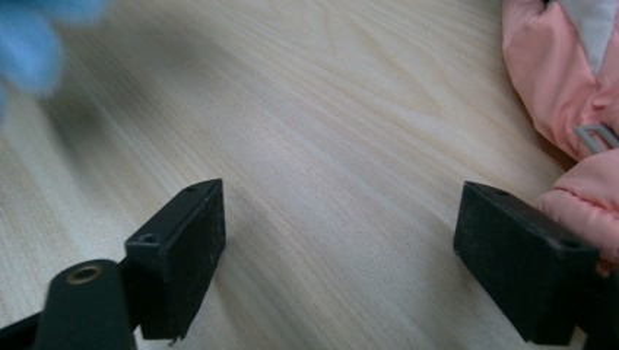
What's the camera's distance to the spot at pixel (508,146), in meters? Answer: That's 0.123 metres.
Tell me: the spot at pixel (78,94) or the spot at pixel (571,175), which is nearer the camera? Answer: The spot at pixel (571,175) is in front.
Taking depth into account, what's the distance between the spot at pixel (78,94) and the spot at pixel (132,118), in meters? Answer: Roughly 0.031 metres in a straight line.
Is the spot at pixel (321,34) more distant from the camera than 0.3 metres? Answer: no
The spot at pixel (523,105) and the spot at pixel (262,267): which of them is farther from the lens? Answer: The spot at pixel (523,105) is the more distant one.
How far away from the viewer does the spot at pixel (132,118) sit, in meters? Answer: 0.130 metres or so.
